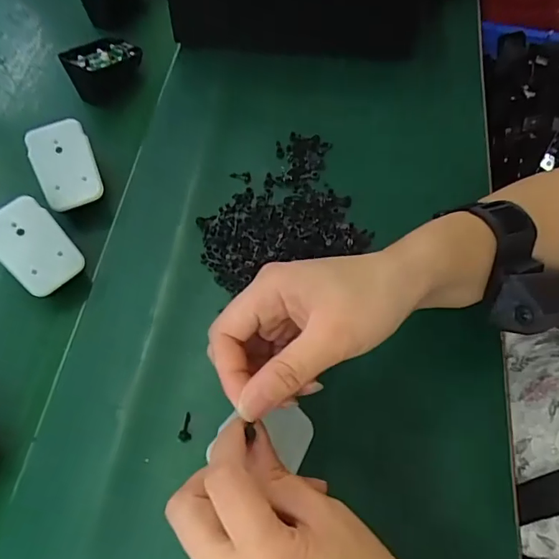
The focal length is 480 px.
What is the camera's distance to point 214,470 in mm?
195

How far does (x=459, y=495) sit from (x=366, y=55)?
42.5 cm

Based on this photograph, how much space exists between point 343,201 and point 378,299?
0.550 ft

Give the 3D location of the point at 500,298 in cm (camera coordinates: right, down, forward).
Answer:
(12.8, 1.1, 27.7)

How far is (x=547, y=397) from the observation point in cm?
34.7

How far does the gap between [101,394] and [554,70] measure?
2.390ft

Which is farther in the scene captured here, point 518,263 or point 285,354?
point 518,263

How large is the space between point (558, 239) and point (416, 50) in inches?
11.10

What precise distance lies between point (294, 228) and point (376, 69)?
0.228 metres

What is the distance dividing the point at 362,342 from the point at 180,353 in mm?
145

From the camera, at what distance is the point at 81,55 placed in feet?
1.376

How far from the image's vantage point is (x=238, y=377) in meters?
0.233

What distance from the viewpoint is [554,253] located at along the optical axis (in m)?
0.331

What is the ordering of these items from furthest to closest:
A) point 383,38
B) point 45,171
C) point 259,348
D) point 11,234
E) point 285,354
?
point 383,38 > point 45,171 > point 11,234 > point 259,348 > point 285,354

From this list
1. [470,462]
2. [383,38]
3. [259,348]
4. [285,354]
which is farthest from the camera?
[383,38]

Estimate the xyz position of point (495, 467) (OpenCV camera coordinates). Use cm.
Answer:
(13.1, 11.4, 29.1)

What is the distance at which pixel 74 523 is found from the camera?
0.950 feet

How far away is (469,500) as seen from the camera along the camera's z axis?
290mm

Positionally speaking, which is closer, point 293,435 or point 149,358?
point 293,435

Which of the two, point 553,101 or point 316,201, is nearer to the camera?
point 316,201

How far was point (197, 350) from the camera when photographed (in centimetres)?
33.3

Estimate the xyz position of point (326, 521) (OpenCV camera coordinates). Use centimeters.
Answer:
(2.0, 10.3, 20.3)

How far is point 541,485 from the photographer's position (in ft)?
1.002
